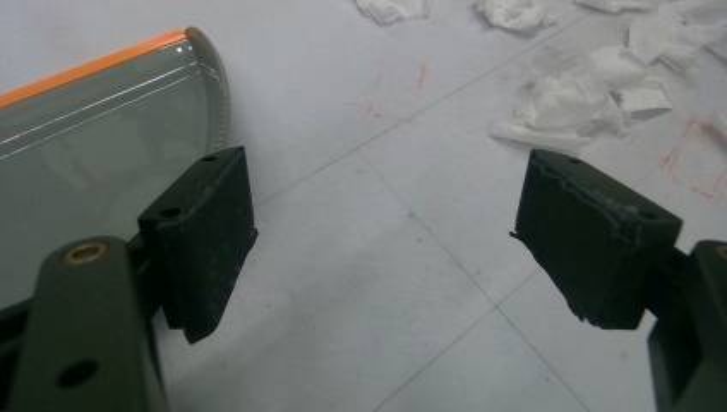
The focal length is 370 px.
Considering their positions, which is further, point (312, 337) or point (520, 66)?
point (520, 66)

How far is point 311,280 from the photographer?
148mm

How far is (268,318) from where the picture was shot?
0.141 metres

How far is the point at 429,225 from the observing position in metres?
0.161

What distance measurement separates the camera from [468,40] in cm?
21.9

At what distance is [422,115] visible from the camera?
0.191 m

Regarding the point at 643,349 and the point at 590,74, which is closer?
the point at 643,349

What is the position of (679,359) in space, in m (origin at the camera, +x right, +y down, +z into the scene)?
(0.053, 0.026, 0.062)

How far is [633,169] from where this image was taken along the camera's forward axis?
17.7 centimetres

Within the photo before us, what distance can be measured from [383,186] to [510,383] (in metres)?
0.093

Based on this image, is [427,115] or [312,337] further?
[427,115]

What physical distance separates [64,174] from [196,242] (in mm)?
139

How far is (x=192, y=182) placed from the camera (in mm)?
86

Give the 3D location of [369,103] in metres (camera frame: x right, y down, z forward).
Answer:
(0.003, -0.053, 0.194)

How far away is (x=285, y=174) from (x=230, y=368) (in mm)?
83

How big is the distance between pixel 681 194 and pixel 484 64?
0.379 ft

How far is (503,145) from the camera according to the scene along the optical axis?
0.183 m

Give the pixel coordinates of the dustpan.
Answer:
[93, 129]
